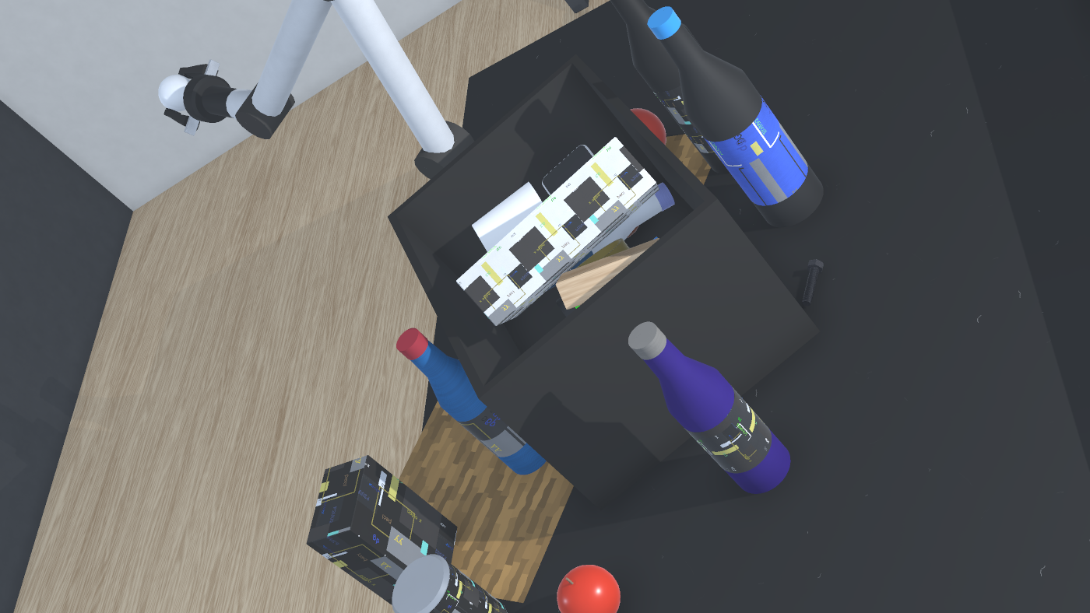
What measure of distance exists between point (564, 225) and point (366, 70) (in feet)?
11.797

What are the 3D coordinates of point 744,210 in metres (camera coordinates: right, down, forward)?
(0.238, -0.115, 1.574)

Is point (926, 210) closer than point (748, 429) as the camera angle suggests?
No

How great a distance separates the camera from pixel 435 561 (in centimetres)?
134.9

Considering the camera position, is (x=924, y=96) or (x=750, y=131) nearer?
(x=750, y=131)

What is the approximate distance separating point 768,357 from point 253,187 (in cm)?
361.1

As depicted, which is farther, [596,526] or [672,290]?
[596,526]

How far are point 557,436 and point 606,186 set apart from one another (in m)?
0.257

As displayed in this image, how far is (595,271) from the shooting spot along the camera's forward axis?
1.379m

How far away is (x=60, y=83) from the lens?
4.827 meters

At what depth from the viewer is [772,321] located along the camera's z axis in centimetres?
135.6

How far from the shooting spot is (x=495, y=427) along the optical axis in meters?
1.460

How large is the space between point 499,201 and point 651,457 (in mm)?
411

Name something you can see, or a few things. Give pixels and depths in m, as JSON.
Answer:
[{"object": "box", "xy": [558, 233], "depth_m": 1.315}]

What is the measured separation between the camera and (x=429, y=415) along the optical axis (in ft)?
5.555

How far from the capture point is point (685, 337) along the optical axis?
4.362 ft

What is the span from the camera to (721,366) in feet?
4.476

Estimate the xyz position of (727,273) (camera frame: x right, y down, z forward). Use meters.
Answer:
(0.180, -0.033, 1.306)
